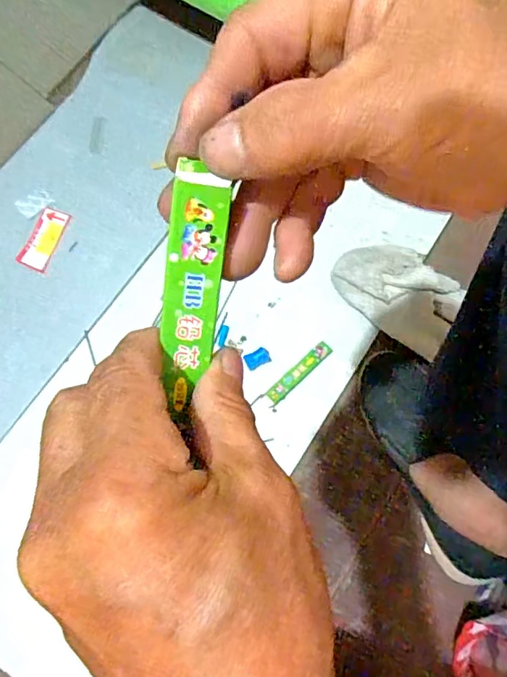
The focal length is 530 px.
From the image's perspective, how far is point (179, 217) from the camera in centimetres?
16.5

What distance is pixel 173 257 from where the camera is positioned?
168mm

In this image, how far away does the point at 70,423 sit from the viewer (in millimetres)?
154

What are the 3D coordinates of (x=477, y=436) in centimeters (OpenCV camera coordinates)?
(21.9, 9.6, 51.0)

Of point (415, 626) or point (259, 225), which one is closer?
point (259, 225)

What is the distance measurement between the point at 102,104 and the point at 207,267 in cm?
68.0

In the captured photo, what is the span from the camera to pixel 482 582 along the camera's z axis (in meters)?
0.562

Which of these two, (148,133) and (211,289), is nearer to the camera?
(211,289)

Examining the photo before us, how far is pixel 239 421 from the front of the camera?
16.7cm

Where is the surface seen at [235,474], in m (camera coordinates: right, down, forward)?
(-0.005, 0.038, 0.148)

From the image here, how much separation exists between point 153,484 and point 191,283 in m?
0.070

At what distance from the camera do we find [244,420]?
0.169 metres

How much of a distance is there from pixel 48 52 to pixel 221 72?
793 millimetres

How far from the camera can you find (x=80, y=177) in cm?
73.1

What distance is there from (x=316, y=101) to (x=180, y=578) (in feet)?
0.414

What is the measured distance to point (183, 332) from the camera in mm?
177

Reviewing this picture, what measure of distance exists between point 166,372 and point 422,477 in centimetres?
45.1

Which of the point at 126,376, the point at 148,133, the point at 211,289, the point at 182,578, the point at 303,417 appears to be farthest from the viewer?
the point at 148,133

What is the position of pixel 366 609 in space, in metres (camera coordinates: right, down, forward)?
(0.128, 0.305, 0.590)

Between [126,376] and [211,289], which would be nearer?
[126,376]

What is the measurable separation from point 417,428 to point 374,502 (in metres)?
0.114

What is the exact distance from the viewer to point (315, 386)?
65.4 centimetres

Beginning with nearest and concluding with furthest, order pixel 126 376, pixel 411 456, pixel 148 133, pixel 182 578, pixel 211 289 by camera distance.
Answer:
pixel 182 578, pixel 126 376, pixel 211 289, pixel 411 456, pixel 148 133
